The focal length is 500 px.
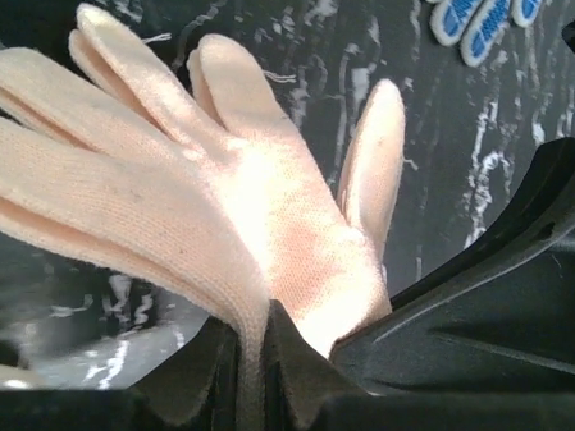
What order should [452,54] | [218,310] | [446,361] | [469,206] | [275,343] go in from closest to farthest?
[275,343], [218,310], [446,361], [452,54], [469,206]

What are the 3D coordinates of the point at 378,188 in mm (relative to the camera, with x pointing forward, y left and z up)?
(177, -31, 9)

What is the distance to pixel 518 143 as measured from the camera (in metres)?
0.44

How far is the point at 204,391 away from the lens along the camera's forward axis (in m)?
0.08

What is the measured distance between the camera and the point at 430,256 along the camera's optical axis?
385 millimetres

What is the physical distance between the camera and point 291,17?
0.25 meters

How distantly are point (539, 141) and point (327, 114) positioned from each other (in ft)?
0.91

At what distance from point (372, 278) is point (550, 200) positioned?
0.07 m

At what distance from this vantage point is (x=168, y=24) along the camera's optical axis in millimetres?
209

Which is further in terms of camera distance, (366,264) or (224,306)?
(366,264)

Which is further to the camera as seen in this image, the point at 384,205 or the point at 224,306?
the point at 384,205

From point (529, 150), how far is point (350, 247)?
354 millimetres

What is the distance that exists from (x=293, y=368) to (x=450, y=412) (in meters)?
0.06

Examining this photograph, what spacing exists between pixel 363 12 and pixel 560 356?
0.20m

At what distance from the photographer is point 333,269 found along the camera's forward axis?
0.17 m

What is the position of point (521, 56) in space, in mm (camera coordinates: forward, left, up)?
(411, -183, 124)

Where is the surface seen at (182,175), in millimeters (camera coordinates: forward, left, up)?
(129, 27, 10)

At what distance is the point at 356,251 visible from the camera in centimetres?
16.8

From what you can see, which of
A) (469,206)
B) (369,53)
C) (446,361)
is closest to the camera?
(446,361)

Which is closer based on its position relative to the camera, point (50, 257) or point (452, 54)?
point (50, 257)

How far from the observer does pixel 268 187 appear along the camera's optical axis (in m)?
0.17

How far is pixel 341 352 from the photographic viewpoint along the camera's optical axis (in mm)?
165

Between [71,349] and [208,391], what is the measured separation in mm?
156
